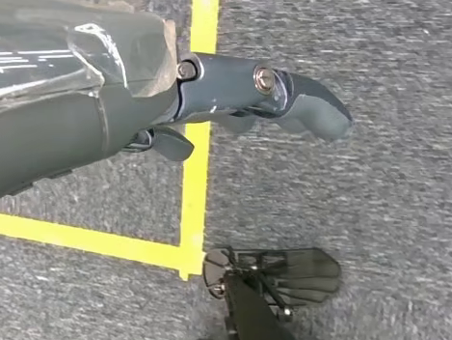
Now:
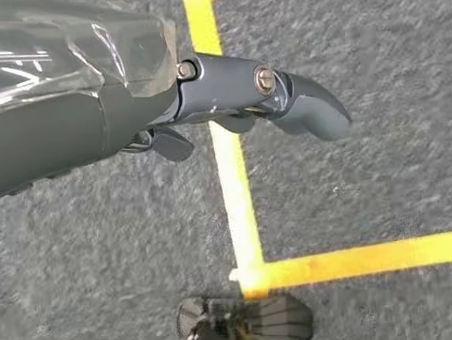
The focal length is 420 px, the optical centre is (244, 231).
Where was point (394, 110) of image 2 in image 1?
[439, 12]
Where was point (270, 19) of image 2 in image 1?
out of view
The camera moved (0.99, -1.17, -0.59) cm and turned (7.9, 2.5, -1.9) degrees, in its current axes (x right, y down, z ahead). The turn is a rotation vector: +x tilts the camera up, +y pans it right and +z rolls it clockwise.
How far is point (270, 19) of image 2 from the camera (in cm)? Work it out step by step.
In image 1: out of view, so can't triangulate
Depth by eye ≈ 26.7 cm
